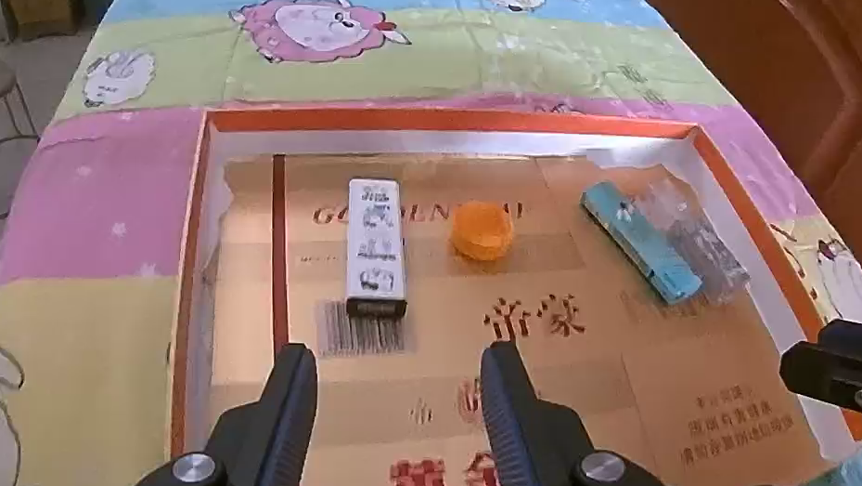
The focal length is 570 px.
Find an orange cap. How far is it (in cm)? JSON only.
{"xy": [483, 229], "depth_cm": 27.0}
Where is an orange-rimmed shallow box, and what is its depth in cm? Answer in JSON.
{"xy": [196, 231], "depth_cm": 23.6}
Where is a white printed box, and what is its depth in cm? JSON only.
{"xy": [377, 236], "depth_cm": 25.5}
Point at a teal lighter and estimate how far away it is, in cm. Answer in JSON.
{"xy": [641, 243], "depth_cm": 27.9}
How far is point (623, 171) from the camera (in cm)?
33.6
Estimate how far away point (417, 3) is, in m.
0.460
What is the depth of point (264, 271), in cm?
24.9
